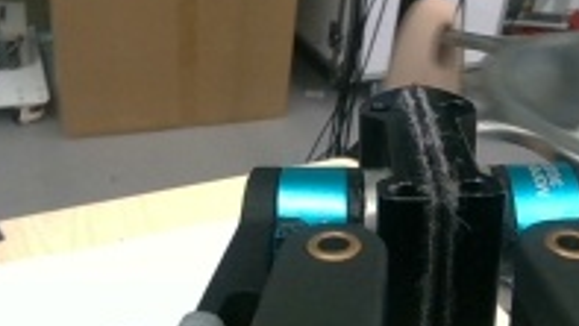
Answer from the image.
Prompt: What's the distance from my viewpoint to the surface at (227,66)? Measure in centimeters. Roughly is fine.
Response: 209

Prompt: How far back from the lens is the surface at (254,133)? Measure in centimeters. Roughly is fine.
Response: 217

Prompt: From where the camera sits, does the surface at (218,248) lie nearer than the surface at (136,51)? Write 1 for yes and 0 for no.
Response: 1

